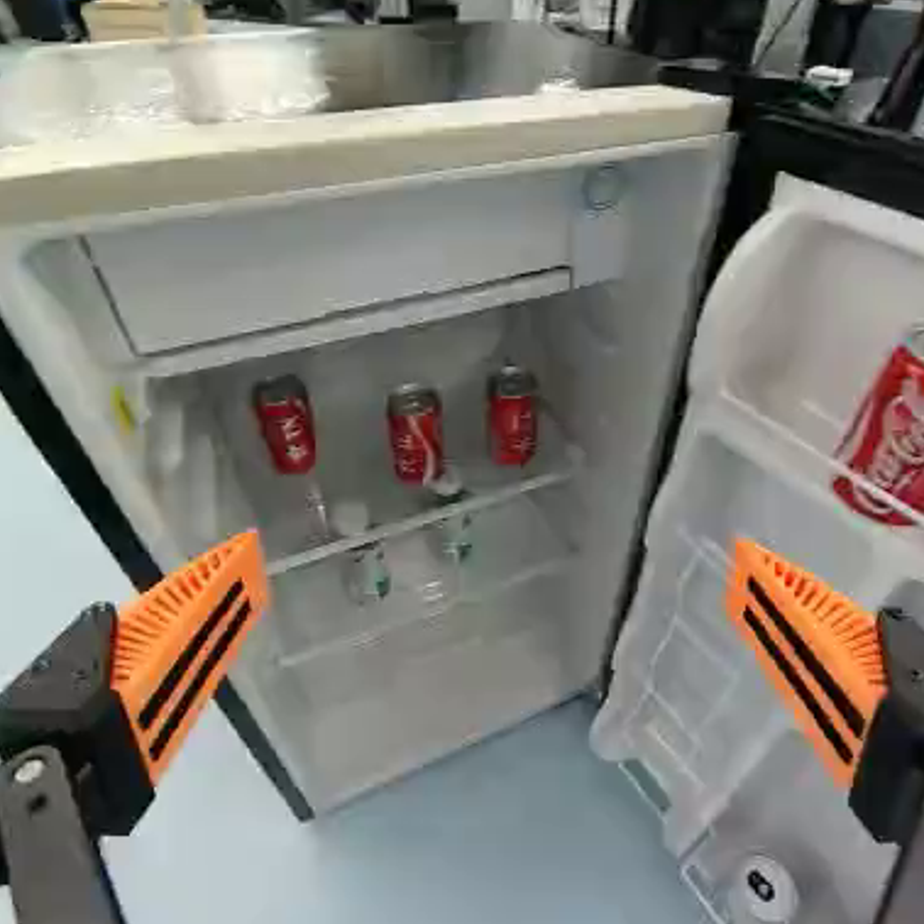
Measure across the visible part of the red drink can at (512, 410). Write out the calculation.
Actual size: about 11.4 cm
Edge pixels: (512, 365), (512, 465)
Size in pixels = 465 - 365 = 100 px
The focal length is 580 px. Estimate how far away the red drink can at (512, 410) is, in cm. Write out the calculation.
Distance = focal length * actual size / size in pixels = 580 * 11.4 / 100 = 66.1 cm
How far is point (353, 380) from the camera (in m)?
0.792
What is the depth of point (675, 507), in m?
0.463
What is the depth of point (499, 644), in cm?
91.1
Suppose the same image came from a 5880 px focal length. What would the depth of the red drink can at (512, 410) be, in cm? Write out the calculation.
Distance = focal length * actual size / size in pixels = 5880 * 11.4 / 100 = 670.3 cm
